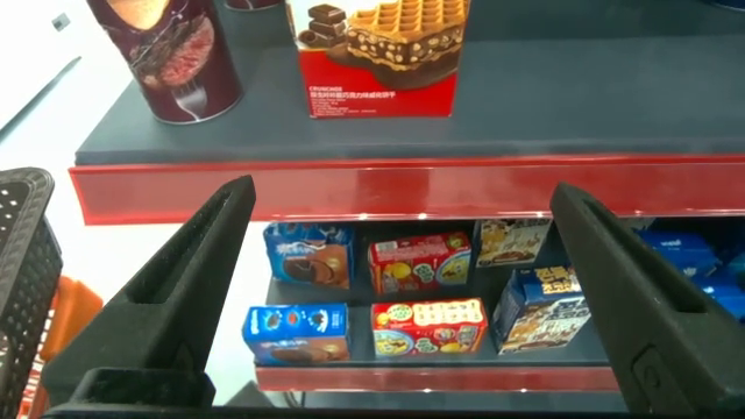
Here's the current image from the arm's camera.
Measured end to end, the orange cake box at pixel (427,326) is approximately 15 cm.
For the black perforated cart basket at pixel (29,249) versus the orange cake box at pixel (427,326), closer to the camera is the black perforated cart basket.
